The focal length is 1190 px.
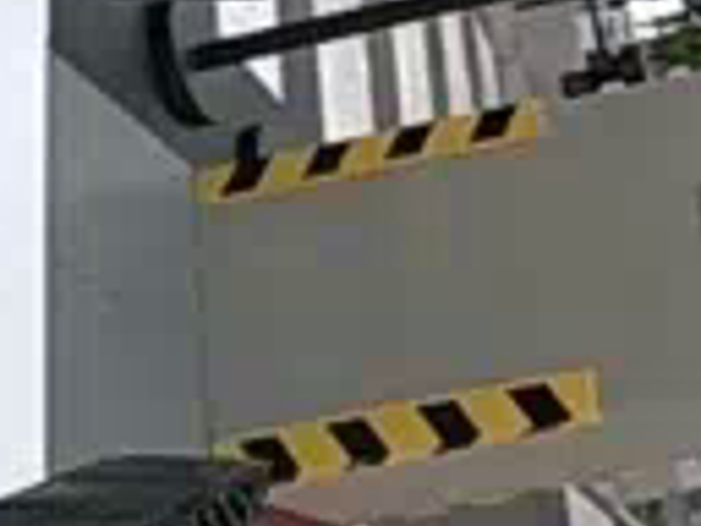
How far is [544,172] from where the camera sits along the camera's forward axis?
8.364 feet

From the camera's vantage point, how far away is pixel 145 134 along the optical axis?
104.08 inches

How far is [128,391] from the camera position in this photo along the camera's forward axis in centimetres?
235.7

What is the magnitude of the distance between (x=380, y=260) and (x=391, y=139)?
0.936ft

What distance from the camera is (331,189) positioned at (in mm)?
2716

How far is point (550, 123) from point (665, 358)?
0.597 meters

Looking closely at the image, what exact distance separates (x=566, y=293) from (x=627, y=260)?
5.58 inches

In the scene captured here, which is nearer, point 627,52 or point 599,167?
point 599,167

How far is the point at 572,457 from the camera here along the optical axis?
108.13 inches

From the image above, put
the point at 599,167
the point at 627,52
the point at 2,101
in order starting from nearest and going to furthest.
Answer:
1. the point at 2,101
2. the point at 599,167
3. the point at 627,52

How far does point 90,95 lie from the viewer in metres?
2.459

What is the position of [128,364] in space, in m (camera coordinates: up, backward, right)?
(-0.185, -2.379, -0.386)

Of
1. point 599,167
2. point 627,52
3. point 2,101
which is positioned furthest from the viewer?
point 627,52

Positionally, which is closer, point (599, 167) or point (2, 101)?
point (2, 101)

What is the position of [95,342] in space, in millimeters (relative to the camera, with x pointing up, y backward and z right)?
(-138, -2284, -425)

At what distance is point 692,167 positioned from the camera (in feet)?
7.978

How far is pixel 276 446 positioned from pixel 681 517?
789.2cm

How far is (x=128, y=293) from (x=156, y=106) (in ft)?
1.683

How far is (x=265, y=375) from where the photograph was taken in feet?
8.558

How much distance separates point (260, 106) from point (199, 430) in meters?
1.057

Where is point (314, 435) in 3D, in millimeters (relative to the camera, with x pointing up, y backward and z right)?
(-352, -2544, -57)

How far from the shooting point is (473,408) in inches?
95.79
